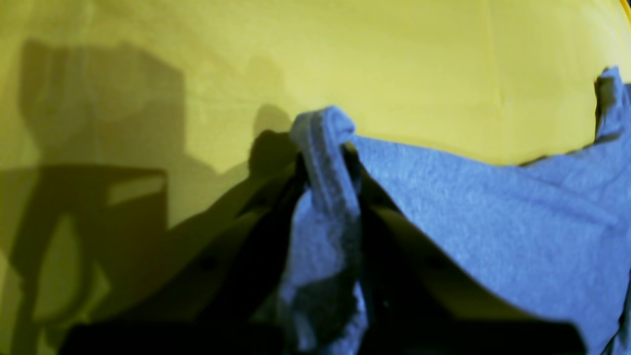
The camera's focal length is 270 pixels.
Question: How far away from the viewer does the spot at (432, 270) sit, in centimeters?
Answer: 6.2

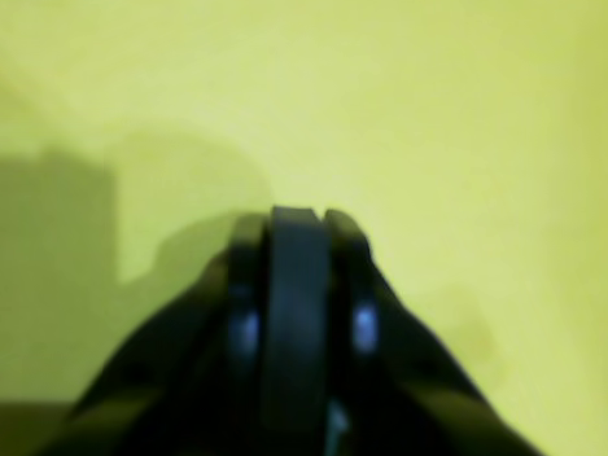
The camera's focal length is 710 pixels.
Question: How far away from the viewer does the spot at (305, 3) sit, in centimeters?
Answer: 14.8

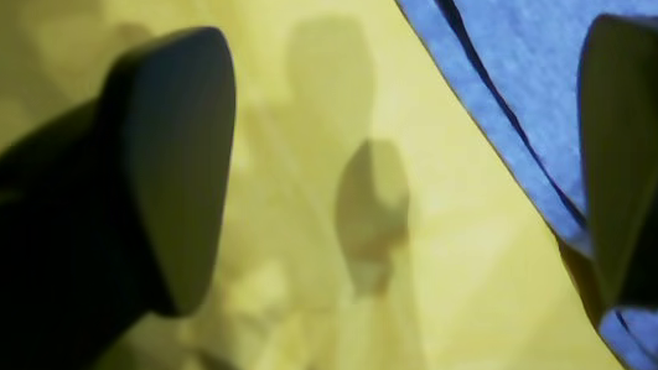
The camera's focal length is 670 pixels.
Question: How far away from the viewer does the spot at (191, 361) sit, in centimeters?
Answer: 19.9

